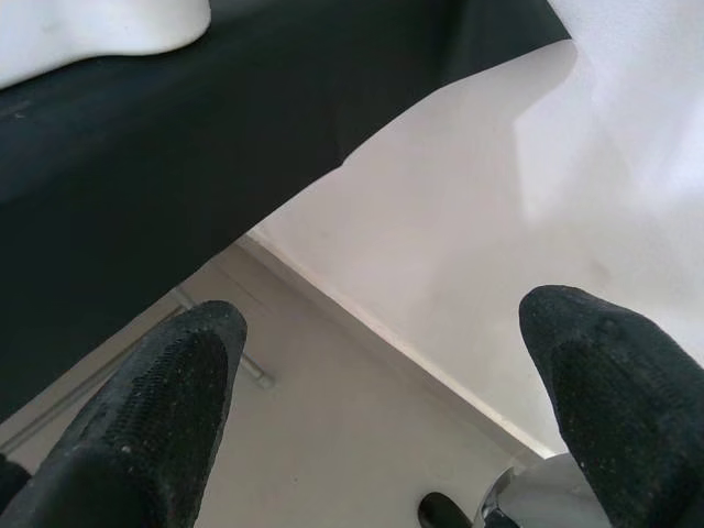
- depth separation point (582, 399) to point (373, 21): 202 mm
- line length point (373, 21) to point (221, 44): 111 mm
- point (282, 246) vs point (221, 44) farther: point (282, 246)
